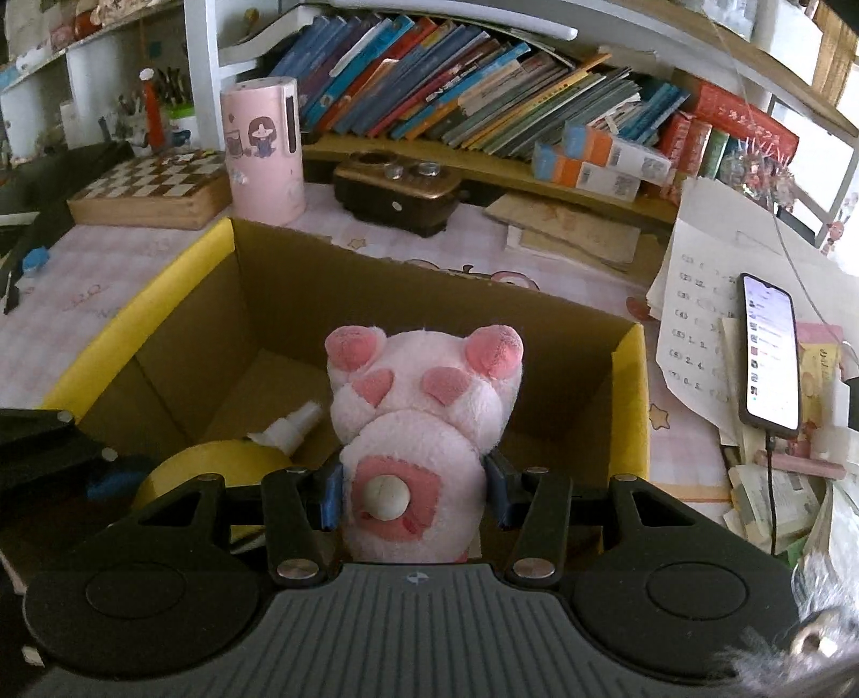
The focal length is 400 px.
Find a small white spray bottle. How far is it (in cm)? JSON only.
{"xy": [290, 427], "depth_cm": 22.5}
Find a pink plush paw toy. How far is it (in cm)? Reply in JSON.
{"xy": [424, 408], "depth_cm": 12.5}
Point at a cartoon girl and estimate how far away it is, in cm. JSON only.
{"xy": [263, 151], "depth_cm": 34.3}
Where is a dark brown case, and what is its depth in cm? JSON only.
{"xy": [398, 196], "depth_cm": 38.7}
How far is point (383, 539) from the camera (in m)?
0.109
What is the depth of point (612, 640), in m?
0.038
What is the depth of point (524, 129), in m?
0.463
